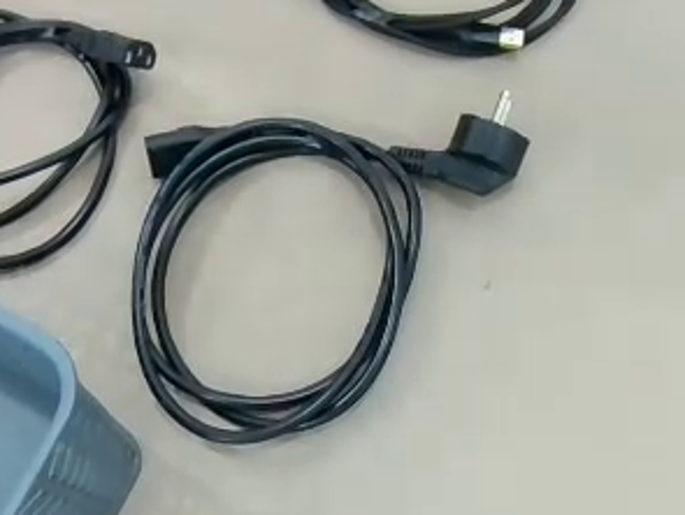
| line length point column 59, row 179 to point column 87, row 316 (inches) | 3.2 |
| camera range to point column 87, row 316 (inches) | 16.2 |
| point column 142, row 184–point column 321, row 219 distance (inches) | 3.9 |
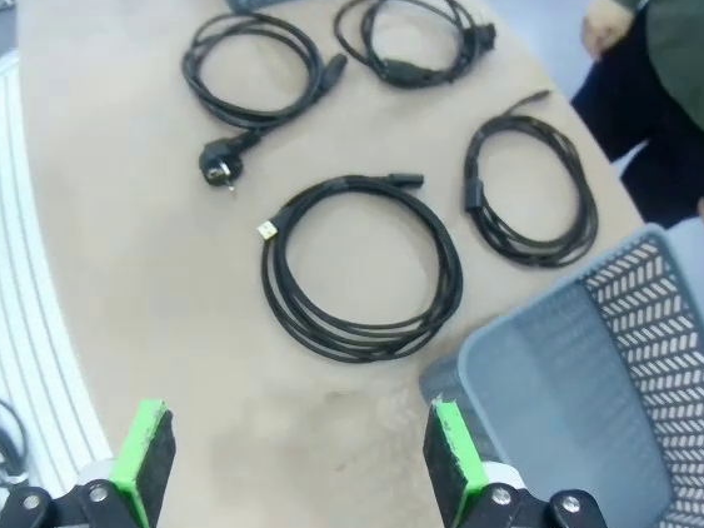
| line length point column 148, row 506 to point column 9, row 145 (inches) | 27.7 |
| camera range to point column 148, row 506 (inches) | 3.5 |
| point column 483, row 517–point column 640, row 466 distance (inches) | 16.9 |
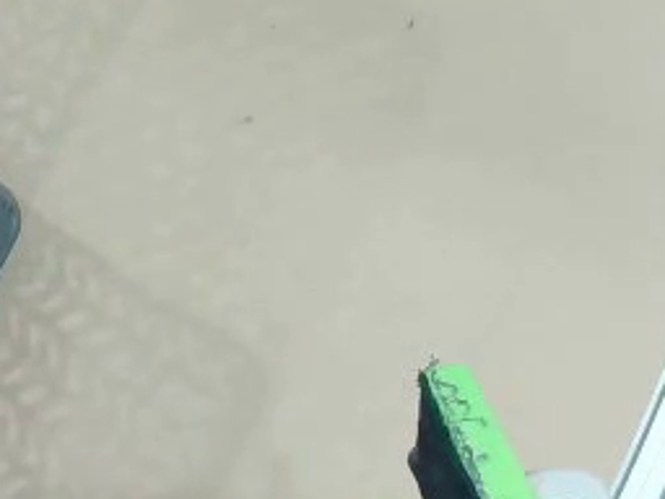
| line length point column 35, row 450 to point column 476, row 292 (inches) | 7.6 |
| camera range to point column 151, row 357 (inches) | 14.9 |
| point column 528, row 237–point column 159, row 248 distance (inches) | 6.1 |
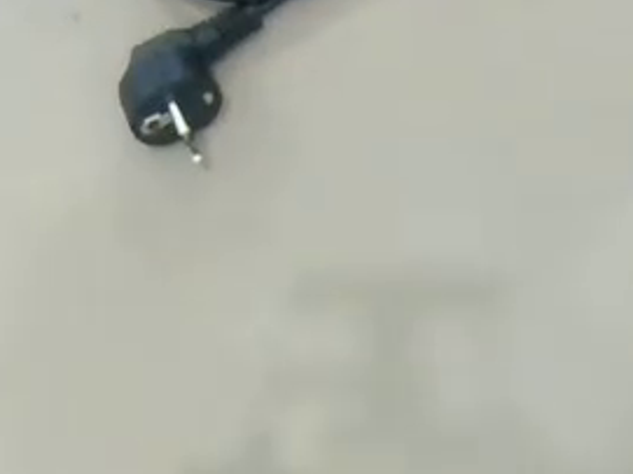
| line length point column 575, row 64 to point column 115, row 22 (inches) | 7.7 |
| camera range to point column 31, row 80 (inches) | 13.9 |
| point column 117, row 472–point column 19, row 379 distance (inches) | 2.2 |
